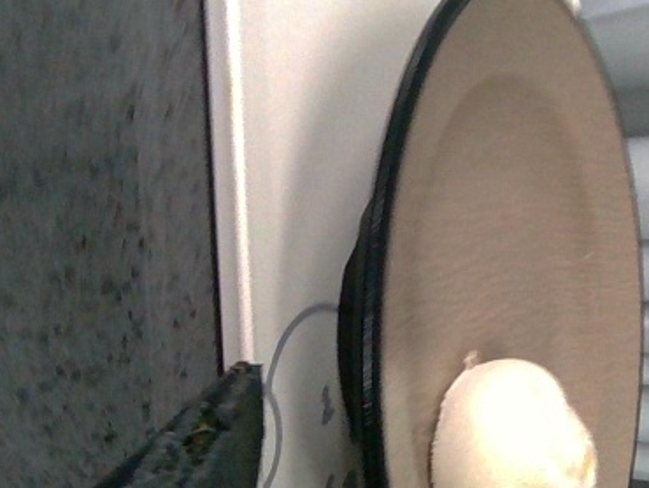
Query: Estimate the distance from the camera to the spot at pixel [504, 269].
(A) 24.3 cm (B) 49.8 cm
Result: (A) 24.3 cm
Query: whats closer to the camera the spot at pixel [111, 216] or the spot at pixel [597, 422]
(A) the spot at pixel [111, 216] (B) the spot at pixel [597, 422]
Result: (A) the spot at pixel [111, 216]
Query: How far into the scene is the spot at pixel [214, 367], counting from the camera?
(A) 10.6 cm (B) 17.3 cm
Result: (B) 17.3 cm
